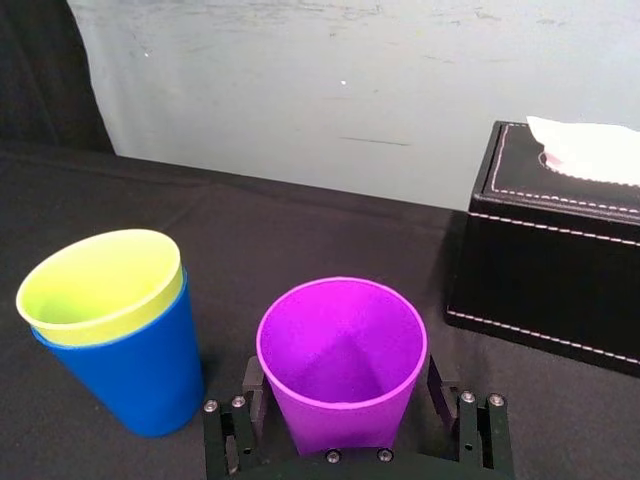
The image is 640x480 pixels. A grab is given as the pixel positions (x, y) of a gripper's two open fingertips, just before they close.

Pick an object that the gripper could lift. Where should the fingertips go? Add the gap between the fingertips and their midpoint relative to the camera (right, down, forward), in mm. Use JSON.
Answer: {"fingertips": [[20, 369], [210, 281]], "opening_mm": 85, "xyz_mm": [-91, 34, 181]}

